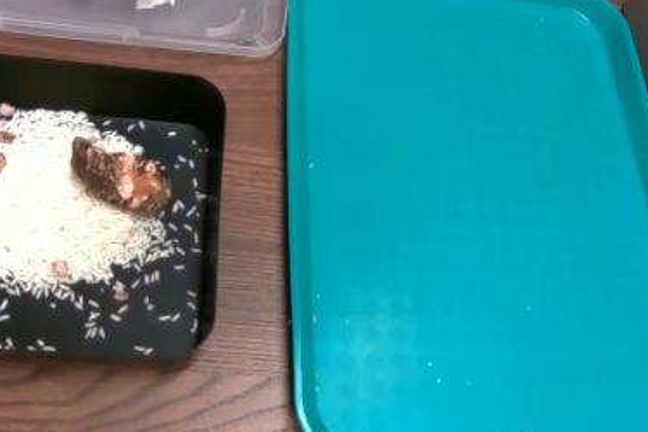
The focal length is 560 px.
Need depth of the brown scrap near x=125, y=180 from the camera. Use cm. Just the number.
35.0
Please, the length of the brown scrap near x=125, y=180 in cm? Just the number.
6.0
